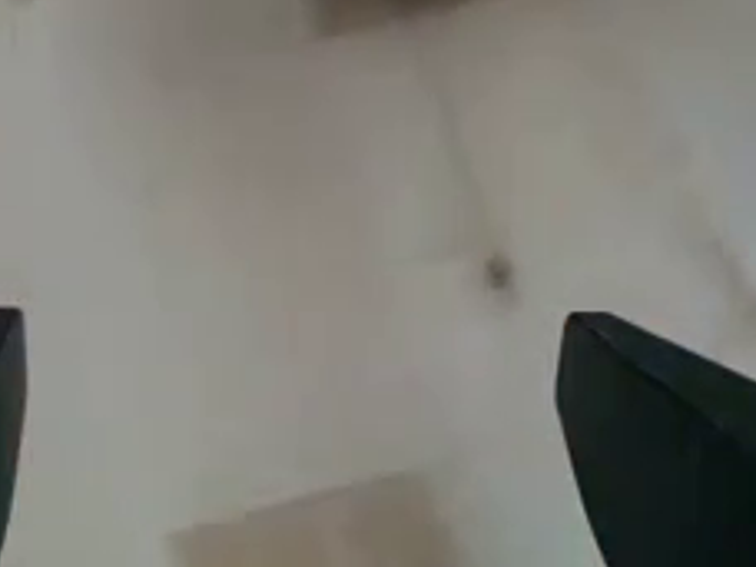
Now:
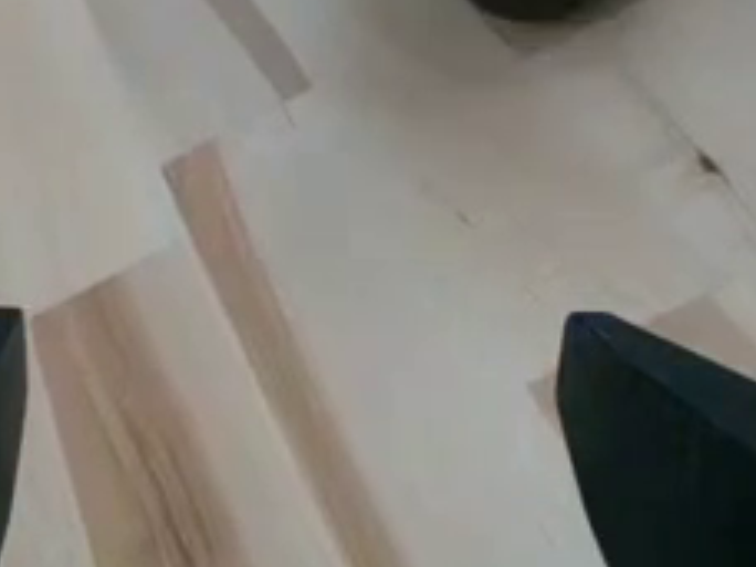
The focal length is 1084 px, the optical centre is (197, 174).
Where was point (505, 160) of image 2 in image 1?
[254, 185]
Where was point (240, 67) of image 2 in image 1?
out of view
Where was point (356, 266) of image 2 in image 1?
[24, 285]
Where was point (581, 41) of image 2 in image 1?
[405, 34]
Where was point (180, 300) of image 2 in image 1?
out of view
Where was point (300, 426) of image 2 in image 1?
out of view
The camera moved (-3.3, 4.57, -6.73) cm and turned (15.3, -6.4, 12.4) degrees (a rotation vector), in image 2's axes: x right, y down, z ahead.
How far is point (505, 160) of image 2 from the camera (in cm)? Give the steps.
In image 1: (254, 185)
Lens distortion: small
With the camera's turn undone = (254, 185) rotated by (-15.3, 6.4, -12.4) degrees = (414, 455)
Disparity in y = 455 - 160 = 295 px
Pixels from centre = 455 - 174 = 281 px
Depth = (focal length × move down - pixels from centre × move ahead) / disparity = (1084 × 4.57 - 281 × (-6.73)) / 295 = (4953.88 - (-1891.13)) / 295 = 6845.01 / 295 = 23.2 cm
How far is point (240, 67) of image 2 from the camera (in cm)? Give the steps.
In image 1: out of view, so can't triangulate
Depth by eye ≈ 28.4 cm
